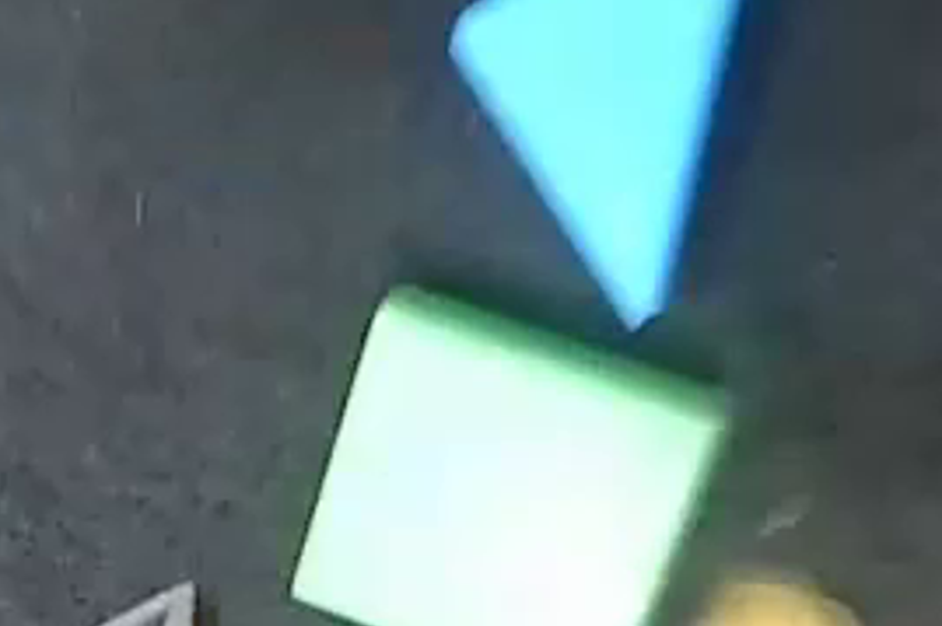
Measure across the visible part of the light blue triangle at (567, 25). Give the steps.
Physical size ≈ 2.4 cm
Edge pixels: (474, 1), (725, 67)
Size in pixels = sqrt((725 - 474)^2 + (67 - 1)^2) = 260 px
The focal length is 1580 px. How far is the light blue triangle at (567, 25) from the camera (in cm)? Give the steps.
Distance = focal length * physical size / size in pixels = 1580 * 2.4 / 260 = 14.6 cm
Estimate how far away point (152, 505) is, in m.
0.199
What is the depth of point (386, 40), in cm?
17.0
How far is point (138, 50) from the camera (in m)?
0.180
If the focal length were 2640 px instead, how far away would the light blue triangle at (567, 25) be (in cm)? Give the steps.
Distance = focal length * physical size / size in pixels = 2640 * 2.4 / 260 = 24.4 cm
